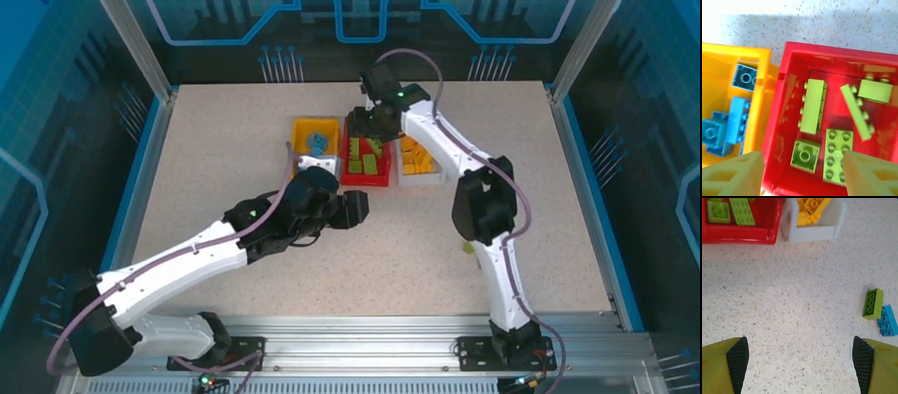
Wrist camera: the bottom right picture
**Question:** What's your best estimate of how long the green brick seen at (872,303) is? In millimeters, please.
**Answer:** 68

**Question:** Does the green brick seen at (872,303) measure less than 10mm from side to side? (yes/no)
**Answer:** No

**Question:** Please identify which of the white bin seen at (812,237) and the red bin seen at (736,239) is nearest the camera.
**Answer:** red bin

